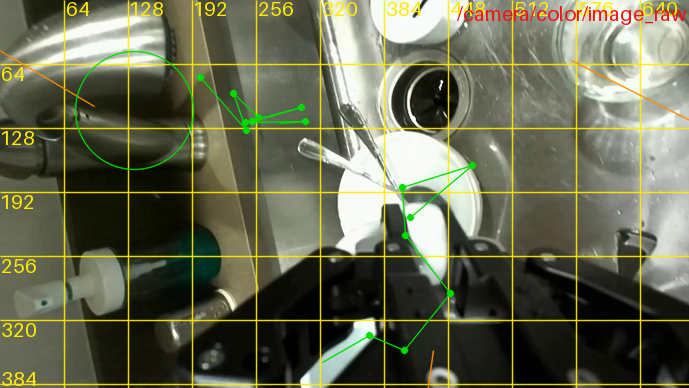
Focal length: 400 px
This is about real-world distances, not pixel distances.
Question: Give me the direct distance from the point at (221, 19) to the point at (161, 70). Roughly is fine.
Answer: 0.25 m

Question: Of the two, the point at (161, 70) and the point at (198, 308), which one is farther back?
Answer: the point at (198, 308)

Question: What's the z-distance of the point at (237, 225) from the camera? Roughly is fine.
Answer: 0.40 m

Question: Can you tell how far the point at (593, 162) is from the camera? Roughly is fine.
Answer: 0.34 m

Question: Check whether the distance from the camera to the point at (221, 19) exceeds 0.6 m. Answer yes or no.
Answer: no

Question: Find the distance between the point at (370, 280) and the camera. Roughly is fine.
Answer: 0.12 m

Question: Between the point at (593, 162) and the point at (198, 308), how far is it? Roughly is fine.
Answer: 0.38 m

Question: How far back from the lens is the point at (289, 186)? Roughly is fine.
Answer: 0.44 m

